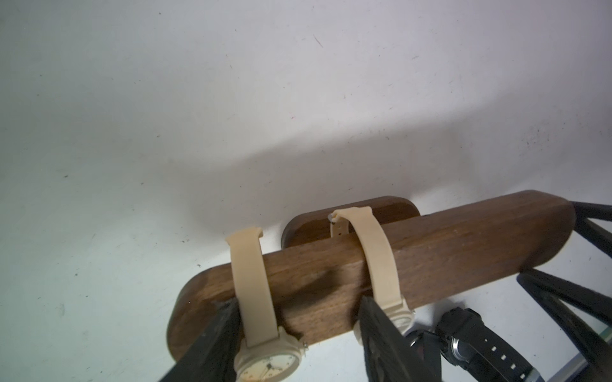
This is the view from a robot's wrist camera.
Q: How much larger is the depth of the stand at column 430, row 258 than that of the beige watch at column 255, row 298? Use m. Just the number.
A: 0.026
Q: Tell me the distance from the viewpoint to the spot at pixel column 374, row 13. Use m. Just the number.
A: 0.191
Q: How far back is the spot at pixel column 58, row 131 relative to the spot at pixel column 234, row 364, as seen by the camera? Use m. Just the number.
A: 0.064
